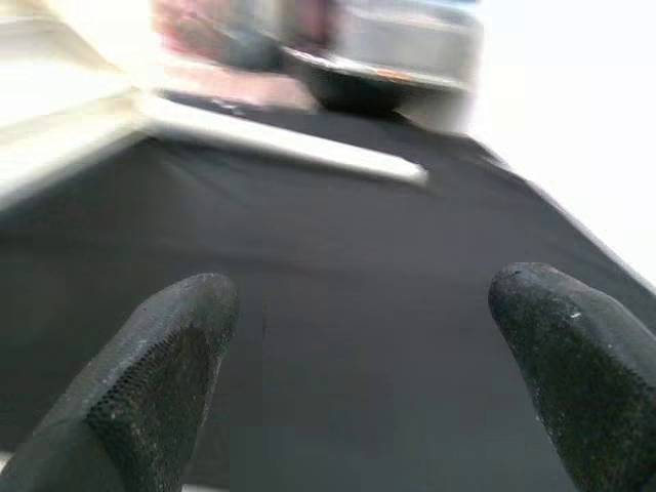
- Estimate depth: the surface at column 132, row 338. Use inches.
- 2.7 in.
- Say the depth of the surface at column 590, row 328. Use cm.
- 6.9 cm.
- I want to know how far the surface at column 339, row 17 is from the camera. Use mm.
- 877 mm.
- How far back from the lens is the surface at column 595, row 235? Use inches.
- 21.5 in.
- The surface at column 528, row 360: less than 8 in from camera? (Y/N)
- Y.
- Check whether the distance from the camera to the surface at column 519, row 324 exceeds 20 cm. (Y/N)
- N.
